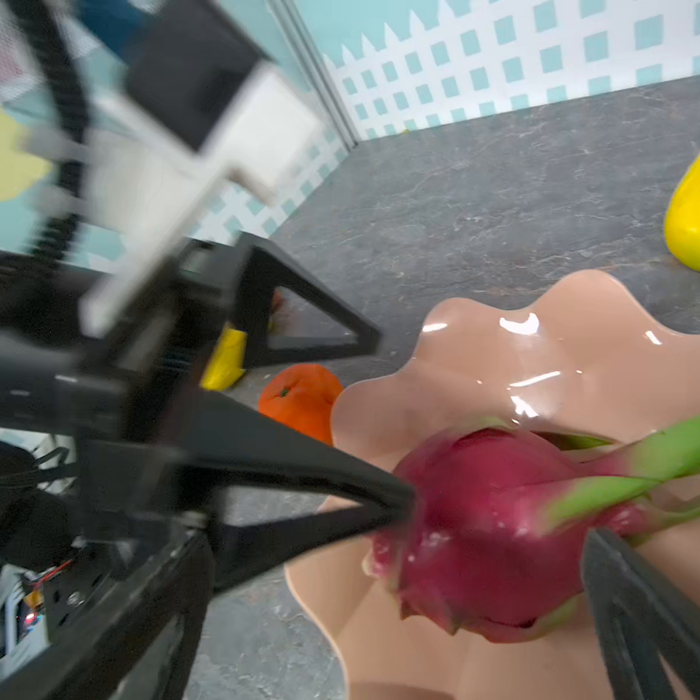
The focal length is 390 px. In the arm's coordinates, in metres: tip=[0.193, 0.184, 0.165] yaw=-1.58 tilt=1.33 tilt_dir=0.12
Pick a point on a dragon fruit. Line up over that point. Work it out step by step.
Dragon fruit: pixel (483, 532)
Spot straight below the gripper: (530, 669)
Error right in the picture ≈ 0.007 m (as if seen from straight overhead; perspective puts the point's pixel left of the landing spot)
Error up in the picture ≈ 0.030 m
Picture right, in the arm's axes = (cos(yaw), sin(yaw)) = (cos(-1.58), sin(-1.58)) = (-0.009, -1.000)
Picture up, in the arm's axes = (-sin(yaw), cos(yaw)) = (1.000, -0.009)
Move = error right × picture right + error up × picture up = 0.007 × (-0.009, -1.000) + 0.030 × (1.000, -0.009) = (0.030, -0.007) m
Target = tip + move = (0.193, 0.184) + (0.030, -0.007) = (0.223, 0.177) m
Length of the move = √(0.030² + (-0.007)²) = 0.031 m
Lined up to begin with (within 0.02 m)? 0.031 ≥ 0.02, so no
